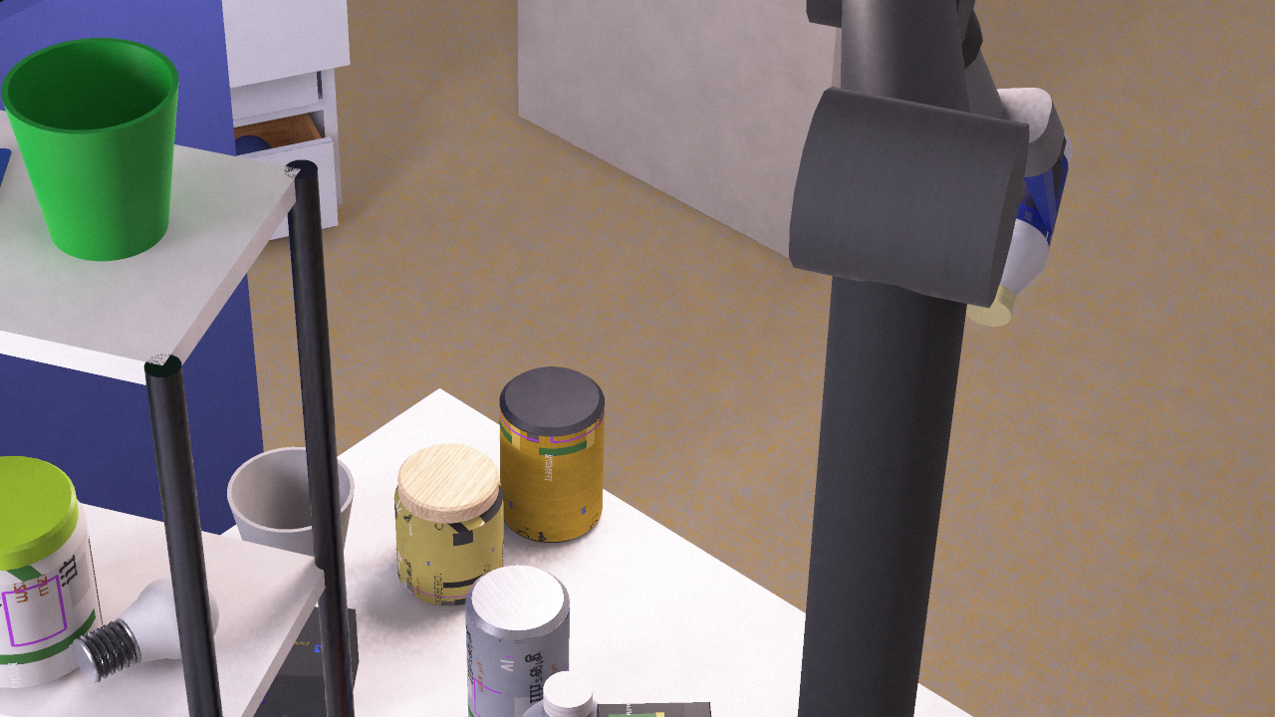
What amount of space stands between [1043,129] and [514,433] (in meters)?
0.446

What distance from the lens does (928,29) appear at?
121.1 cm

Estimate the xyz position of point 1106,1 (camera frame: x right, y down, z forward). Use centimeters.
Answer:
(71.2, -54.2, 377.8)

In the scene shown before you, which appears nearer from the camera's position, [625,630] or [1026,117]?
[1026,117]

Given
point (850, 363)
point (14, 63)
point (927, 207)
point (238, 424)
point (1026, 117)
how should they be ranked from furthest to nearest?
point (238, 424) > point (14, 63) > point (1026, 117) > point (850, 363) > point (927, 207)

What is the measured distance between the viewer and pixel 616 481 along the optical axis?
114.68 inches

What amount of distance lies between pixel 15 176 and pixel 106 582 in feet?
0.865

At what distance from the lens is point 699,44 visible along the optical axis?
10.402ft

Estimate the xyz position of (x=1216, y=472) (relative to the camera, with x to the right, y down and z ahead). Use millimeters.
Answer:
(687, 135, 2953)

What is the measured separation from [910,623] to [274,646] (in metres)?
0.341

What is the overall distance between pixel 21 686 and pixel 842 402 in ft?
1.518

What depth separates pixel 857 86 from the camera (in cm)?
115.9

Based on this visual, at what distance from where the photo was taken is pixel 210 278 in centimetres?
113.7

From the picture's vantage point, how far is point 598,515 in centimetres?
179.5

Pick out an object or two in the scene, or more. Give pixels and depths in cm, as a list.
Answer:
- bulb [136, 633]: 128.1 cm
- cup [100, 168]: 110.3 cm

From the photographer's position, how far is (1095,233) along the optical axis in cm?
331.7

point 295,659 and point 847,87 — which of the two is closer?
point 847,87

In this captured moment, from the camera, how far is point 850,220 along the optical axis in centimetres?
104.7
